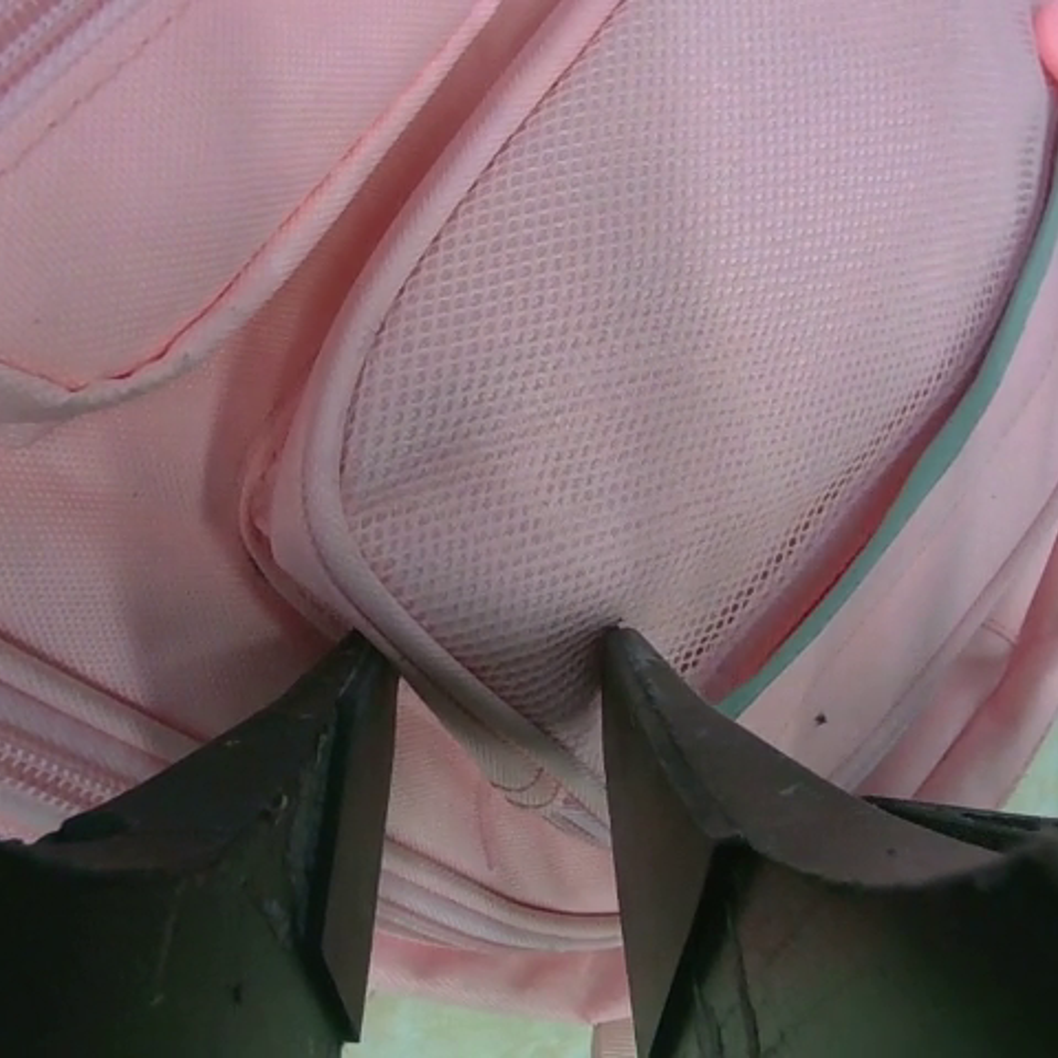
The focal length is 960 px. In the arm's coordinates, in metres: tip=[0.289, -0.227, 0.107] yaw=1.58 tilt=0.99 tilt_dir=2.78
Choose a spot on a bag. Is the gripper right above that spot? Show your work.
Bag: pixel (148, 340)
Spot straight below the gripper: (491, 652)
Gap right in the picture ≈ -0.055 m
Gap up in the picture ≈ 0.040 m
Picture right, in the arm's axes = (cos(yaw), sin(yaw)) = (cos(1.58), sin(1.58)) = (-0.009, 1.000)
Picture up, in the arm's axes = (-sin(yaw), cos(yaw)) = (-1.000, -0.009)
Move = gap right × picture right + gap up × picture up = -0.055 × (-0.009, 1.000) + 0.040 × (-1.000, -0.009) = (-0.040, -0.055) m
New position = tip + move = (0.289, -0.227) + (-0.040, -0.055) = (0.249, -0.282) m
Distance to move = √((-0.040)² + (-0.055)²) = 0.068 m
Lined up (within 0.02 m)? 0.068 ≥ 0.02, so no
